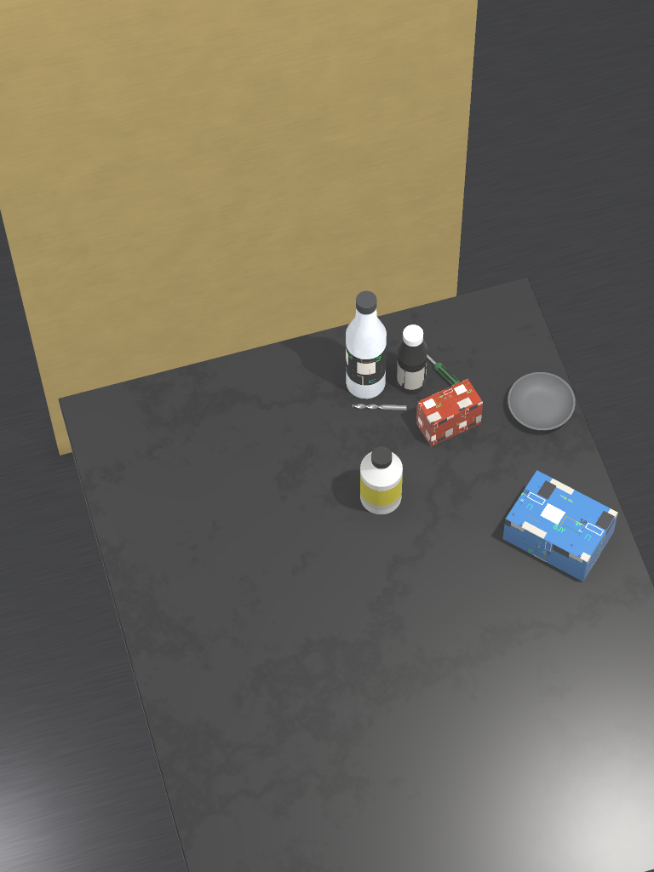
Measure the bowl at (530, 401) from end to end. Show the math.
Actual span ≈ 10.1 cm
Edge pixels: (507, 401), (575, 401)
Span in pixels = 575 - 507 = 68 px
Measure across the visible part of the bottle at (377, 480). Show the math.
Actual span ≈ 5.9 cm
Edge pixels: (360, 480), (401, 480)
Span in pixels = 401 - 360 = 41 px
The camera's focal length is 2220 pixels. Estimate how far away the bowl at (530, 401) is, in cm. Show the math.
Depth = focal length × actual span / span in pixels = 2220 × 10.1 / 68 = 329.7 cm
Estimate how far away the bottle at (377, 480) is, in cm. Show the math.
Depth = focal length × actual span / span in pixels = 2220 × 5.9 / 41 = 319.5 cm
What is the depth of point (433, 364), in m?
3.398
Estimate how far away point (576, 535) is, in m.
3.185
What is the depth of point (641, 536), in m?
4.086
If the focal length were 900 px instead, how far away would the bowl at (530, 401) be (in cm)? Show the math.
Depth = focal length × actual span / span in pixels = 900 × 10.1 / 68 = 133.7 cm
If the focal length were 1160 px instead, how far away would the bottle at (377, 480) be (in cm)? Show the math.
Depth = focal length × actual span / span in pixels = 1160 × 5.9 / 41 = 166.9 cm
